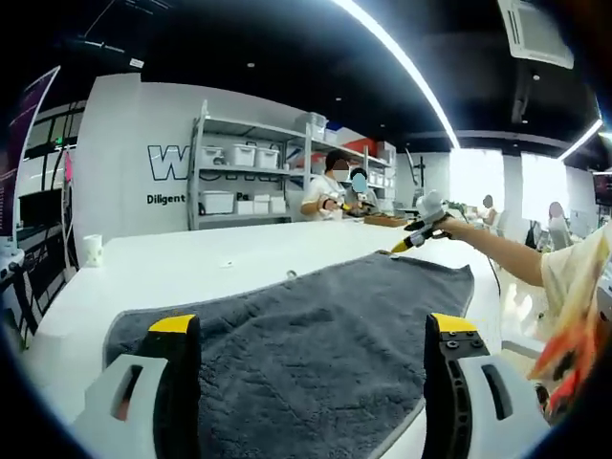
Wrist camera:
the spot at (212, 93) z-depth	2.19 m
direct distance the spot at (255, 295)–the spot at (456, 113)	4.74 m
which farther the spot at (297, 232) vs the spot at (185, 104)	The spot at (185, 104)
the spot at (456, 113) camera range	2.84 m
front-most of the spot at (385, 371), the spot at (340, 227)	The spot at (385, 371)
point-to-point distance the spot at (340, 227)–the spot at (297, 232)	0.36 m
the spot at (255, 295) observed depth	0.33 m
